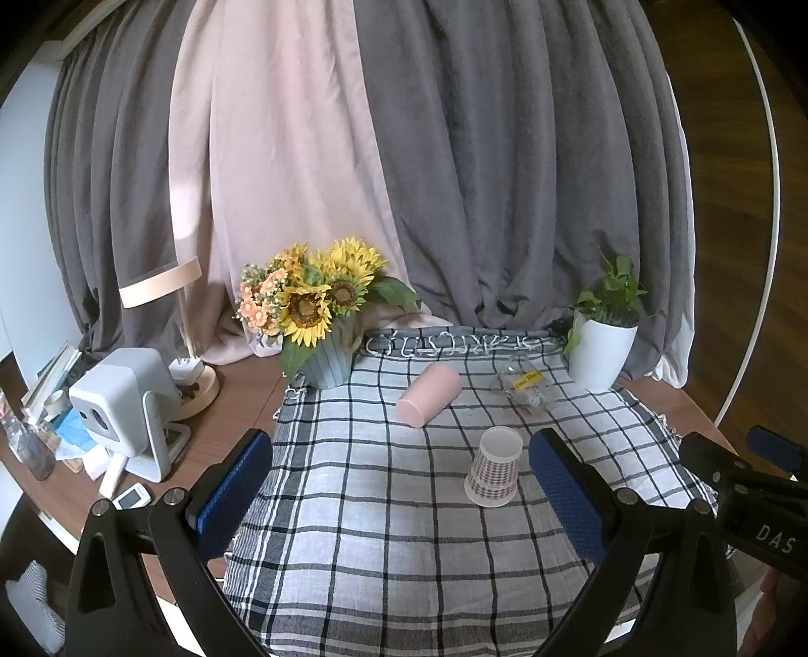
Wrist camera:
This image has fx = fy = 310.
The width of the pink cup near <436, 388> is 0.07 meters.
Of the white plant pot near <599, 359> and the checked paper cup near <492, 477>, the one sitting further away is the white plant pot.
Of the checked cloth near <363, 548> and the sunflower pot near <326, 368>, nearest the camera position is the checked cloth.
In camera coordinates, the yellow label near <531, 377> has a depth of 0.50 meters.
